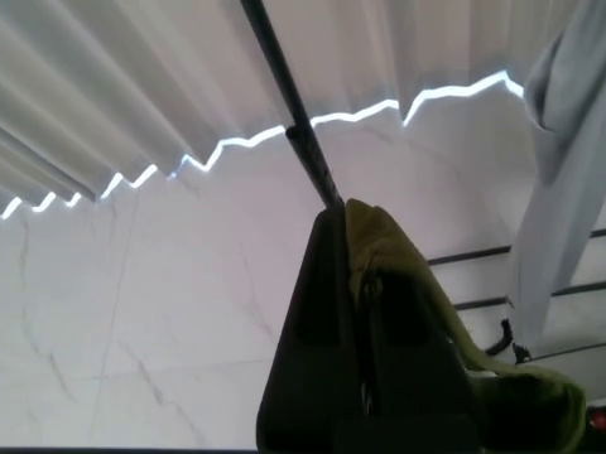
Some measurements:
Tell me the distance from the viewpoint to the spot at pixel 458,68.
137.5 cm
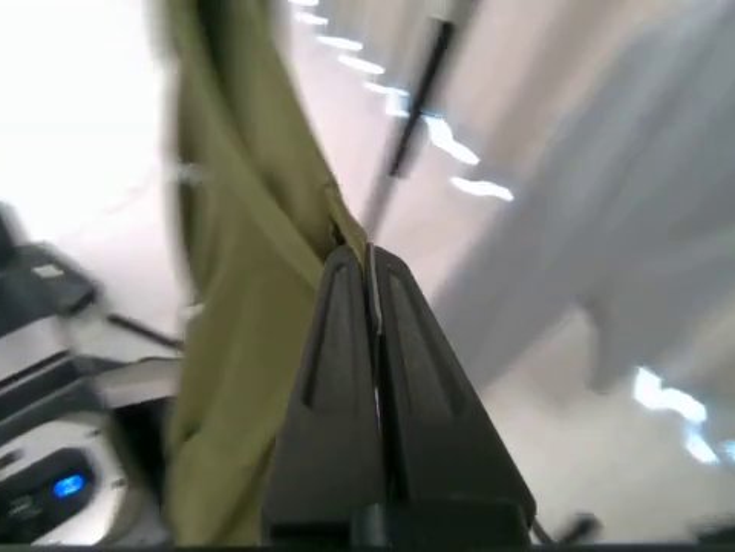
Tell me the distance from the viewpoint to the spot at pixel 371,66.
190.3 cm
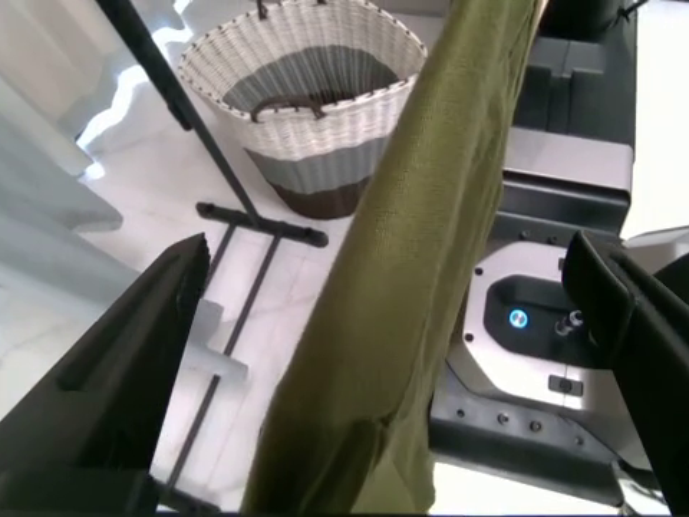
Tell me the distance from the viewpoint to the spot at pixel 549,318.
41.1 cm
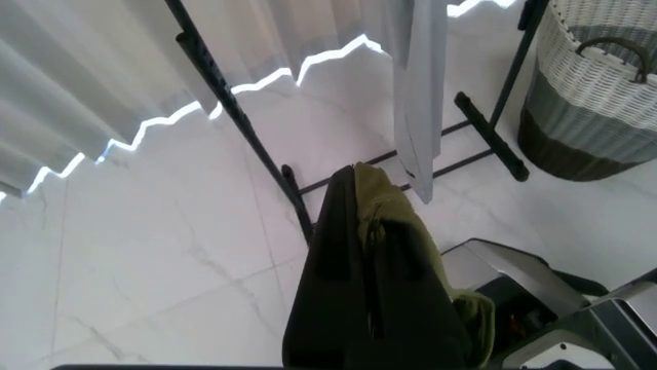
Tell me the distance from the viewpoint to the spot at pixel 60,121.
130.0 cm
